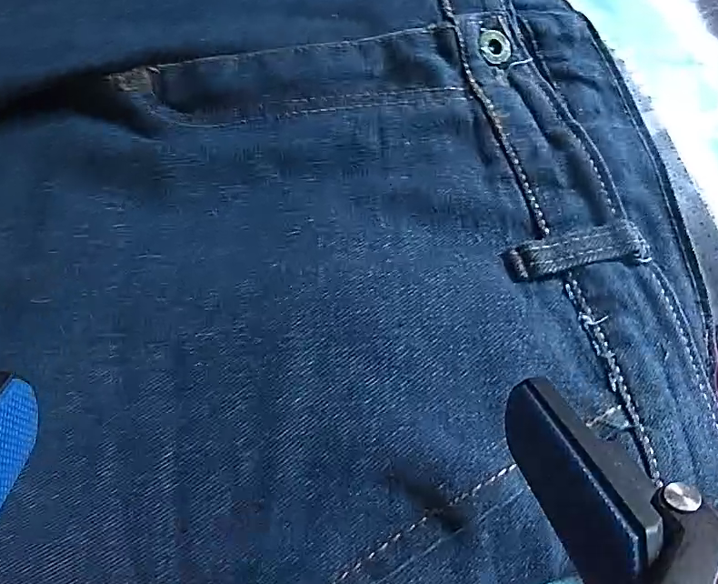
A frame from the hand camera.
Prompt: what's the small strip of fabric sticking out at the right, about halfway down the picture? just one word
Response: loop

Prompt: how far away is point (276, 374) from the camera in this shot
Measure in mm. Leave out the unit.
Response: 174

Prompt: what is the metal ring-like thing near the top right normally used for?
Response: it's normally used to fasten the waistband closed.

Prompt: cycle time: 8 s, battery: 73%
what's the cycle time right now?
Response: the cycle time is 8 s.

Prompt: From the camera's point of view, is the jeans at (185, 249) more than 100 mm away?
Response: Yep.

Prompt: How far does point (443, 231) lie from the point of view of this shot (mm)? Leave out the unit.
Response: 199

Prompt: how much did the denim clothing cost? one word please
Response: unknown

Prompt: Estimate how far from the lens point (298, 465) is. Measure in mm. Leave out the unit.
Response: 161

